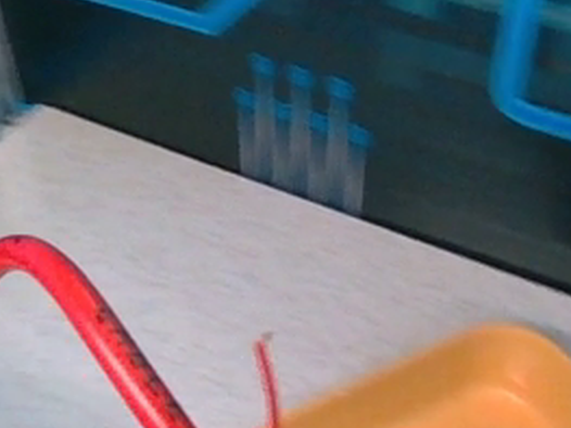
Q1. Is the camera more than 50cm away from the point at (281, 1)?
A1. yes

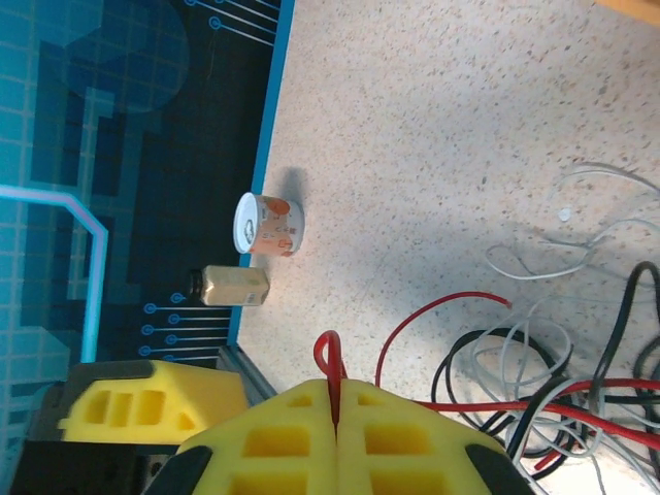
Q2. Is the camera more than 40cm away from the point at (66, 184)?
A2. yes

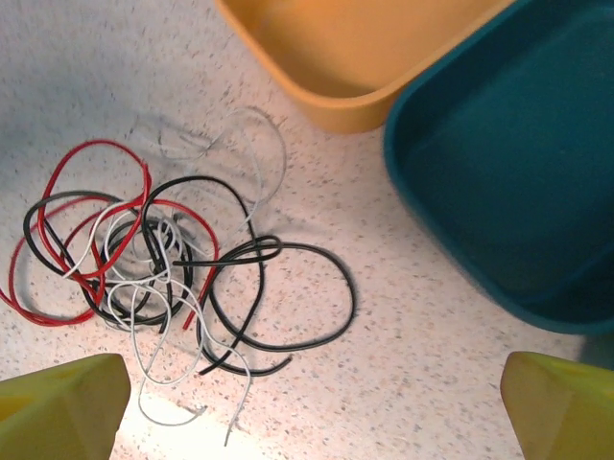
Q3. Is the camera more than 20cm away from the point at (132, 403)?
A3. yes

